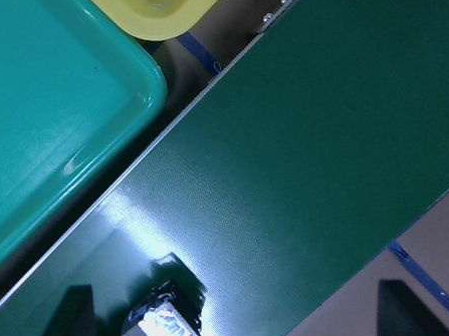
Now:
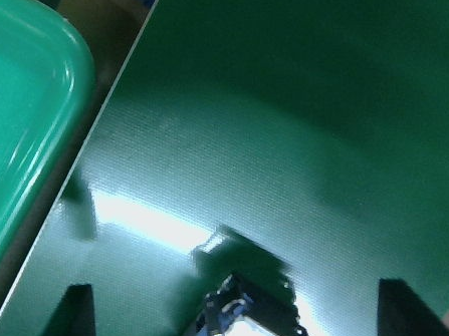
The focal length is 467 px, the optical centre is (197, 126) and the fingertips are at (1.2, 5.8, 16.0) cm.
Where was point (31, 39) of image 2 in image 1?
[133, 68]
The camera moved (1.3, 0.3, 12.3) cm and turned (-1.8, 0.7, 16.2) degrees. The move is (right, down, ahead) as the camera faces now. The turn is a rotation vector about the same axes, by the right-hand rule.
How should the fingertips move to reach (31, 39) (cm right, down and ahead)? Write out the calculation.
Same point in image 1: (133, 68)
Lens distortion: small
With the camera's turn undone = (133, 68) rotated by (1.8, -0.7, -16.2) degrees = (111, 74)
Shift in x = 111 - 31 = 80 px
Pixels from centre = 111 - 197 = -86 px
Depth = (focal length × move right - pixels from centre × move ahead) / shift = (467 × 1.3 - (-86) × 12.3) / 80 = (607.1 - (-1057.8)) / 80 = 1664.9 / 80 = 20.8 cm
Right of the camera = (x - centre x) × depth / focal length = (31 - 197) × 20.8 / 467 = -7.4 cm
Down from the camera = (y - centre y) × depth / focal length = (39 - 126) × 20.8 / 467 = -3.9 cm
Offset = (right, down, depth) - fingertips = (-7.4, -3.9, 20.8) - (1.2, 5.8, 16.0) = (-8.6, -9.7, 4.8) cm
If I closed now, would that point be between the fingertips? no
